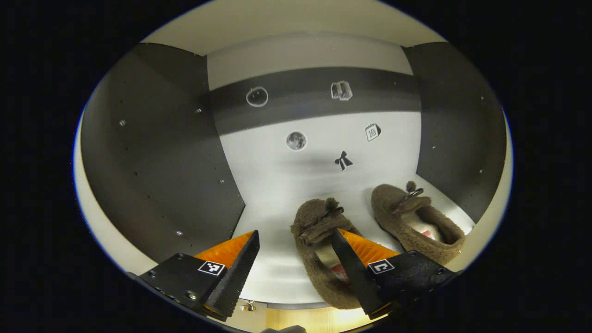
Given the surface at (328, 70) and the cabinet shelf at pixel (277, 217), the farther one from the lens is the cabinet shelf at pixel (277, 217).
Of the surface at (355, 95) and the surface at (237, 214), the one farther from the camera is the surface at (237, 214).
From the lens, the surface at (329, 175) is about 13.1 inches away.
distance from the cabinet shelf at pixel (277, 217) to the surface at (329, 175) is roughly 6.2 inches
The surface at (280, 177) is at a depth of 13.1 inches.
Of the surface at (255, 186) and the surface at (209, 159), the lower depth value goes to the surface at (209, 159).
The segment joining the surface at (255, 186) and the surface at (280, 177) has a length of 2.6 inches.
